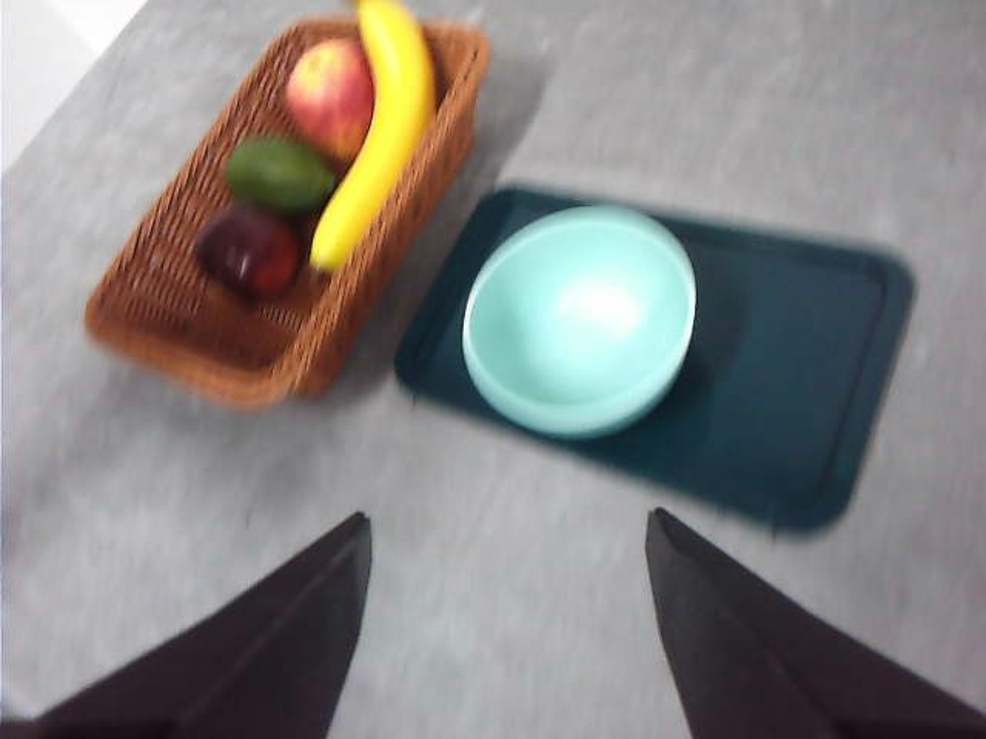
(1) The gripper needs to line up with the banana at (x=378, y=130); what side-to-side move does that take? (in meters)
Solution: 0.086 m left.
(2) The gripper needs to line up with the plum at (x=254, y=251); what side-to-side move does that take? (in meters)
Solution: 0.164 m left.
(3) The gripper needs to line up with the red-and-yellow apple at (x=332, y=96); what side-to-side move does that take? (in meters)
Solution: 0.119 m left.
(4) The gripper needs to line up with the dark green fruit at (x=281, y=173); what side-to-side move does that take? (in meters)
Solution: 0.153 m left.
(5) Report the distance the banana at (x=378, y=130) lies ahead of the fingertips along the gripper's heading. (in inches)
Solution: Roughly 15.5 in.
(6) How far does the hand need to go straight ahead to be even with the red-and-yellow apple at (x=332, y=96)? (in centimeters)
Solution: Roughly 41.0 cm.
